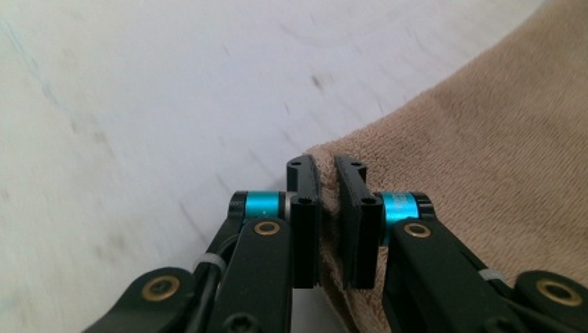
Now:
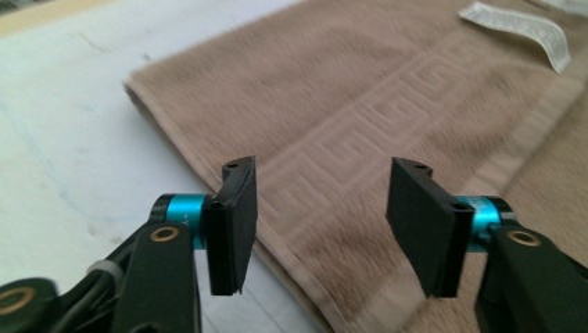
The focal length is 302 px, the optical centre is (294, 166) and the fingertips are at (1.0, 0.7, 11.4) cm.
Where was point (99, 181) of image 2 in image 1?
[85, 82]
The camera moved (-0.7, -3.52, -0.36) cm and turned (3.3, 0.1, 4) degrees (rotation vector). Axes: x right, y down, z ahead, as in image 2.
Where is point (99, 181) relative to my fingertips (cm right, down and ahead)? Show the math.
Match in image 1: (85, 82)
Lens distortion: small
Corrected for the turn = (85, 82) rotated by (-3.3, -0.1, -4) degrees = (82, 115)
Shift in y = 115 - 181 = -66 px
Pixels from centre = 115 - 166 = -51 px
Depth = (focal length * move down - pixels from centre * move ahead) / shift = (302 * (-3.52) - (-51) * (-0.36)) / (-66) = (-1063.04 - 18.36) / (-66) = -1081.4 / (-66) = 16.4 cm
Right of the camera = (x - centre x) * depth / focal length = (99 - 294) * 16.4 / 302 = -10.6 cm
Down from the camera = (y - centre y) * depth / focal length = (181 - 166) * 16.4 / 302 = 0.8 cm
From the fingertips = (right, down, depth) - fingertips = (-10.6, 0.8, 16.4) - (1.0, 0.7, 11.4) = (-11.6, 0.1, 5.0) cm
If I closed now, would that point be between the fingertips? no
